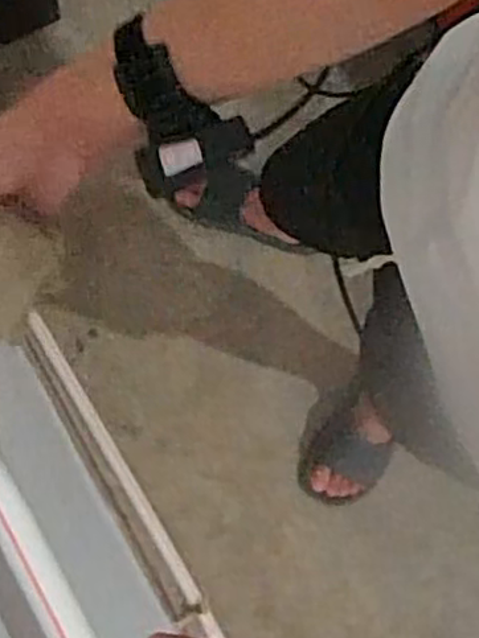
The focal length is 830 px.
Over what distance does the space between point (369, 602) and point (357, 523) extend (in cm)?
12.1

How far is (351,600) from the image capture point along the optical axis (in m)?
1.47

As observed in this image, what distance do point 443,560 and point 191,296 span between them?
0.59m

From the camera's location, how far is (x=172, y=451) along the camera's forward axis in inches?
56.70

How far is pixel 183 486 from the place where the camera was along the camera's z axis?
4.738ft

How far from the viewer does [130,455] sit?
1.43 m

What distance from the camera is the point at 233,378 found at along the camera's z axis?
1.47 m

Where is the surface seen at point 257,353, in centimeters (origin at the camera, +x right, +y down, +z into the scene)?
(2.7, 5.5, 147.6)

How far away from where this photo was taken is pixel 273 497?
1.47 metres

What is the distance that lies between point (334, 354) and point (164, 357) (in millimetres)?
291

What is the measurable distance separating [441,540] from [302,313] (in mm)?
424

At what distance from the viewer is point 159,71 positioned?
0.47 meters

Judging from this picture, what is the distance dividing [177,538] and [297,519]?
0.20 meters

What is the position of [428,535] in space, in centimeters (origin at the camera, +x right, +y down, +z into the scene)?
(30.1, 34.4, 147.5)

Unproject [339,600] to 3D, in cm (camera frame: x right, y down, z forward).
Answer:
(15.4, 44.7, 146.6)

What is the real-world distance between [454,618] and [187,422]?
0.52m

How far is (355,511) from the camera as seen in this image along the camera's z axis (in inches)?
57.96

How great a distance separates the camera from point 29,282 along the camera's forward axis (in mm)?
539
